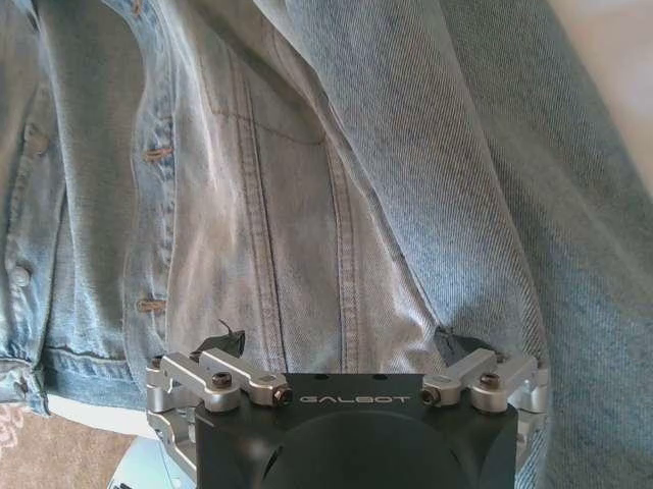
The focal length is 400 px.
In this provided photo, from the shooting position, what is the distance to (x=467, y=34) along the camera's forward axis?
218mm

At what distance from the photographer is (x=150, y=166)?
0.964ft

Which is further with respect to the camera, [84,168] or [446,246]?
[84,168]

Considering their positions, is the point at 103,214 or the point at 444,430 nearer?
the point at 444,430

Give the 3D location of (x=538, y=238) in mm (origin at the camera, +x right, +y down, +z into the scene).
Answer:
(100, -4, 182)

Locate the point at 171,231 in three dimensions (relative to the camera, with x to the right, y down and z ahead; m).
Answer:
(-0.107, -0.011, 0.282)

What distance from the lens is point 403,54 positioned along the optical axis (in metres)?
0.186

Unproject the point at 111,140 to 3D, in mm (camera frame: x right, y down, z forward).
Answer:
(-163, -83, 306)

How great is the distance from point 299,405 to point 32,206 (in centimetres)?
32.0

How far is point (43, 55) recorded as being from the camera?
1.136 ft

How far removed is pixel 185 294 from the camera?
0.842 ft

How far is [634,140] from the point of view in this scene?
202mm

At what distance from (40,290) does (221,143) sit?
0.208 m

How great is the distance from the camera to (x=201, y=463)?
11.0 cm

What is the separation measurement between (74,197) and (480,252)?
0.284m

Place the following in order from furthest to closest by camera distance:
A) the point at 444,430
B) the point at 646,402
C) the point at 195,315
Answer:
the point at 195,315
the point at 646,402
the point at 444,430

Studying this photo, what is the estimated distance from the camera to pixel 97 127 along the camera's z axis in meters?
0.307

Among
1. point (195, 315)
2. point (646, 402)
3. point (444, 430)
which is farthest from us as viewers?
point (195, 315)

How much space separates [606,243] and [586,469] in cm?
10.4

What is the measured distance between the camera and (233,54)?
0.832ft

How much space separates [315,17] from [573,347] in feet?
0.665

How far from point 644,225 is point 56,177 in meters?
0.401

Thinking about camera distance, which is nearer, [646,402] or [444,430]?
[444,430]
